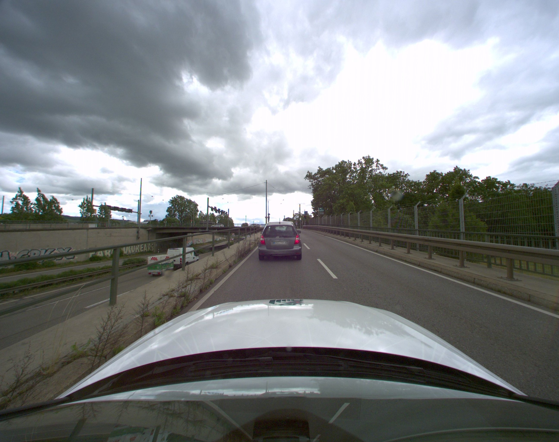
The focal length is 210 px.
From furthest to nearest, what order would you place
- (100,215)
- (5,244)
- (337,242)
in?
(100,215) > (5,244) > (337,242)

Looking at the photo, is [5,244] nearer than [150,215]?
Yes

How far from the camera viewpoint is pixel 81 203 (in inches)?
1913

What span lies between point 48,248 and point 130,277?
66.7 ft

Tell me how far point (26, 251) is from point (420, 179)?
76272 millimetres

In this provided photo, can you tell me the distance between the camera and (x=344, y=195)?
32.3 meters

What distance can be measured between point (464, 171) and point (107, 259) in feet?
278

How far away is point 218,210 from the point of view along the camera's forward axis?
64428mm

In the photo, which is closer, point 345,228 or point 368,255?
point 368,255

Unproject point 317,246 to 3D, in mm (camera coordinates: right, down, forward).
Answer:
(2115, 1610, 12827)

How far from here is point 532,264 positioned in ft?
17.0

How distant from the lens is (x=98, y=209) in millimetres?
53272

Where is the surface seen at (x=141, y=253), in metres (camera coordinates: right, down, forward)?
(-33.81, 7.89, 49.76)

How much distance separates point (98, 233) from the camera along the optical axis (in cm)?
3904

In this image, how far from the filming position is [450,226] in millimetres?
10074

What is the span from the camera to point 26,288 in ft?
51.9

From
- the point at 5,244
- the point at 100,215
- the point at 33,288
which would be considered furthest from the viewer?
the point at 100,215

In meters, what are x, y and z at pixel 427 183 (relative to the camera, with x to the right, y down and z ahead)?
(43.20, -10.78, 62.81)

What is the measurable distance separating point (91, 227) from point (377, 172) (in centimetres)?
5321

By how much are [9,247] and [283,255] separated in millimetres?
38775

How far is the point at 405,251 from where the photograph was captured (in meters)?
9.11

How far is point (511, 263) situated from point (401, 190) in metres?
53.6

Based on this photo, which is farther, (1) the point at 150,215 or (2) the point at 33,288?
(1) the point at 150,215
